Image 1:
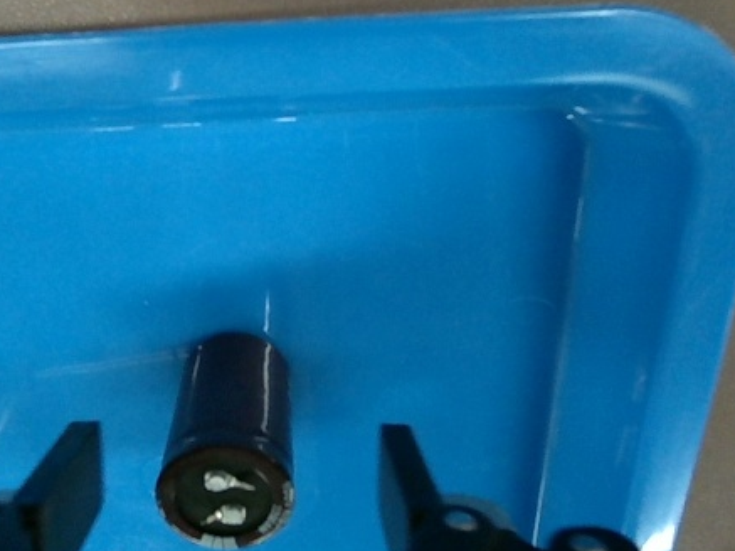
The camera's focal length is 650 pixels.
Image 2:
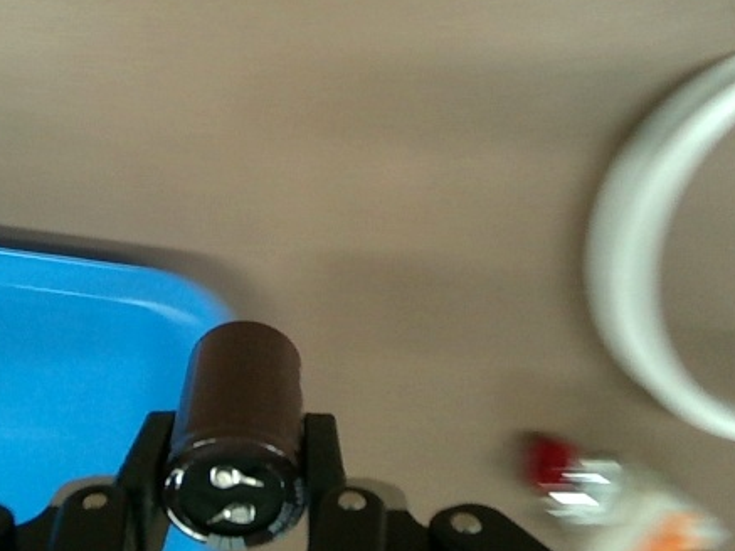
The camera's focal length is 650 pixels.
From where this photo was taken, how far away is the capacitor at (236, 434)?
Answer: Somewhere near 12.4 cm.
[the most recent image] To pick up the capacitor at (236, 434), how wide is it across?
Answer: The capacitor at (236, 434): about 2.6 cm.
